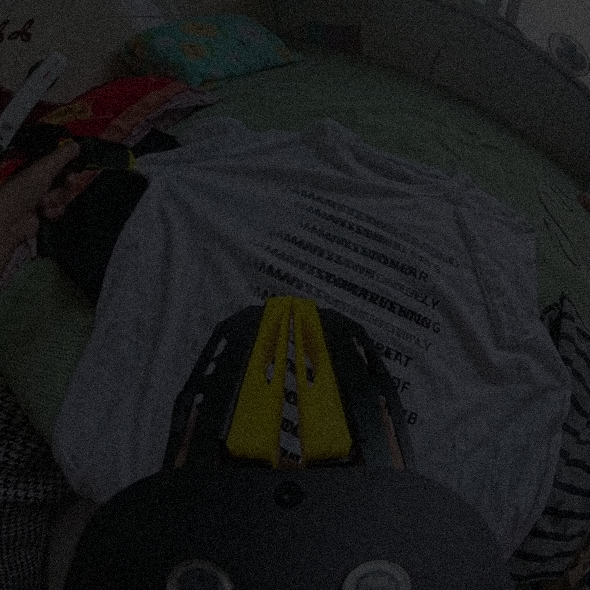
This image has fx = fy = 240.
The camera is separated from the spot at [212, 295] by 9.1 inches.
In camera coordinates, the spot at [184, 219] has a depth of 10.3 inches.
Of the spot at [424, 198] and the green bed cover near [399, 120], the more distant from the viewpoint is the green bed cover near [399, 120].
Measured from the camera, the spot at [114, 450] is 6.8 inches away.
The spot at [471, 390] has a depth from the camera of 8.0 inches.
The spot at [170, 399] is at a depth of 7.8 inches.
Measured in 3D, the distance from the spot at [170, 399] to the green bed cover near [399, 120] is 26.1 inches.
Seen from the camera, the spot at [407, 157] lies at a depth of 14.5 inches.
